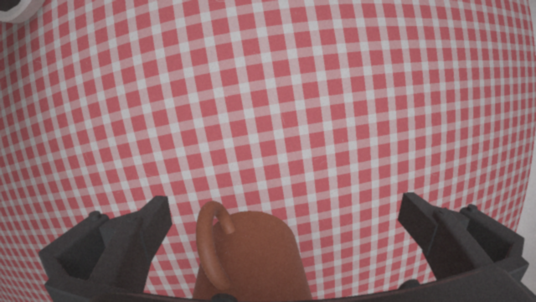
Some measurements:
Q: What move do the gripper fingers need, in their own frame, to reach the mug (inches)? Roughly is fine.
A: left by 1; down by 2; forward by 2
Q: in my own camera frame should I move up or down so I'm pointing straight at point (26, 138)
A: up
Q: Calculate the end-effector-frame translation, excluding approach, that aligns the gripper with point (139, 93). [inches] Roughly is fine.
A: left by 4; up by 2
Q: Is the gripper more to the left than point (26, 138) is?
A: no
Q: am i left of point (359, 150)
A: yes
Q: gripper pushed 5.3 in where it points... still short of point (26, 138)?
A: no
